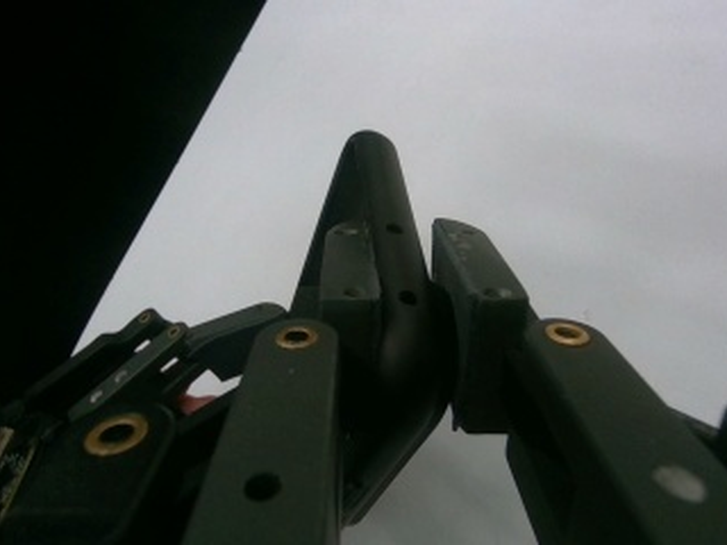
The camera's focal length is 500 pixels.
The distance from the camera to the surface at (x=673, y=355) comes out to 172 millimeters.
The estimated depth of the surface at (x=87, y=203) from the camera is 874 millimeters.
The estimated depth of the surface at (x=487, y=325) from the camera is 78 millimeters.
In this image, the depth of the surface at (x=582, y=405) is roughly 60 millimeters.
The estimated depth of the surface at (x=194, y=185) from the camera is 441 millimeters.
